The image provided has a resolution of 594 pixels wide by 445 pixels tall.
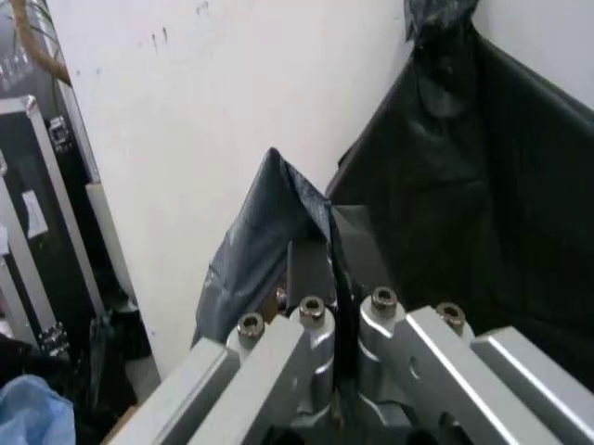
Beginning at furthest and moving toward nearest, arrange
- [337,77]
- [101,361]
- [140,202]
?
1. [101,361]
2. [140,202]
3. [337,77]

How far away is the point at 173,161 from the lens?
0.59 meters

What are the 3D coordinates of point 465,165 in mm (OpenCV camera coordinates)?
(191, -50, 330)

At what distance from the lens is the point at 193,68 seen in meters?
0.50

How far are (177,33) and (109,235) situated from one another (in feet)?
2.54

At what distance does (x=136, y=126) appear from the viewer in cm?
60.9

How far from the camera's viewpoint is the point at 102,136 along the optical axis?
0.67 m

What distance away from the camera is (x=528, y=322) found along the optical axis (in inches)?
12.62

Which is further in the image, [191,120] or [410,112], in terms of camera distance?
[191,120]

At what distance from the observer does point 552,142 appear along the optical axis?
0.881 ft

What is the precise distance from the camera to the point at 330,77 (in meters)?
0.40

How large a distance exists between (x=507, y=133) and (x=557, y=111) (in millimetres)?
40

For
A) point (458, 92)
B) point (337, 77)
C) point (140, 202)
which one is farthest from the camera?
point (140, 202)

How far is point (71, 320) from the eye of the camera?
3.325 ft

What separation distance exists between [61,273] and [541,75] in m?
1.26

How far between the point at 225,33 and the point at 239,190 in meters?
0.19

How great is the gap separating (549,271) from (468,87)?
0.525ft

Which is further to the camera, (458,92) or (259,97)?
(259,97)

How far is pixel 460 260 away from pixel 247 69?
0.35 meters

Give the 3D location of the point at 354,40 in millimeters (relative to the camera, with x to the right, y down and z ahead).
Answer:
(76, -172, 371)

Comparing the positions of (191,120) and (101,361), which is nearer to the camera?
(191,120)

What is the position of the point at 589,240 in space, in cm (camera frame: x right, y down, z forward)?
(26.8, 1.0, 26.7)

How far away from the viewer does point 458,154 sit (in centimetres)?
33.0
